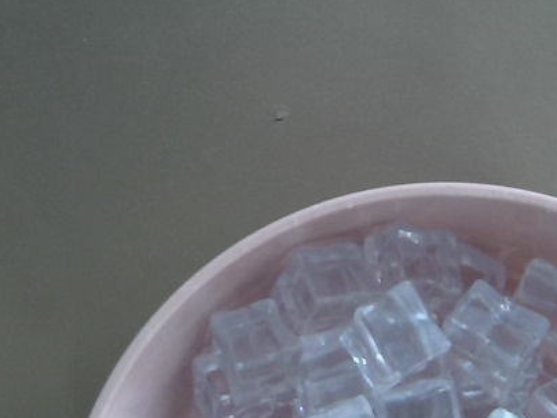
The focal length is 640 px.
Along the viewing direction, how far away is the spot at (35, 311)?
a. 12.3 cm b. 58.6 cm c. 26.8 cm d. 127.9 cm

c

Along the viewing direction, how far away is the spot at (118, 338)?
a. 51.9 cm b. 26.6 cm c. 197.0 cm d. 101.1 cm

b

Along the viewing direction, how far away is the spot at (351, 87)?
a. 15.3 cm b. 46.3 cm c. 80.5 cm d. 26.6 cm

d

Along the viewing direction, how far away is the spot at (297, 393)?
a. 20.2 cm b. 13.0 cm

a

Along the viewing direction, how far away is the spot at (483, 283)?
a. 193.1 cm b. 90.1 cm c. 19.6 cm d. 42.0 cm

c

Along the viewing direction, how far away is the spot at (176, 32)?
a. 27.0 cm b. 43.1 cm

a

